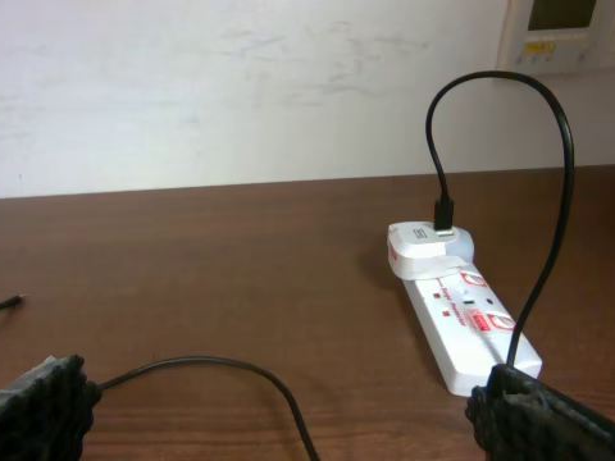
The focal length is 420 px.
Depth reading at the spot at 153,172?
60.5 cm.
I need to know which of the spot at 559,59 and the spot at 486,356 is farther from the camera.
The spot at 559,59.
From this vantage point, how far off is the spot at 229,320?
36.6 cm.
camera distance: the spot at 437,320 less than the spot at 572,220?
Yep.
How far from the camera would you say the spot at 454,51 is?
56.1 cm.
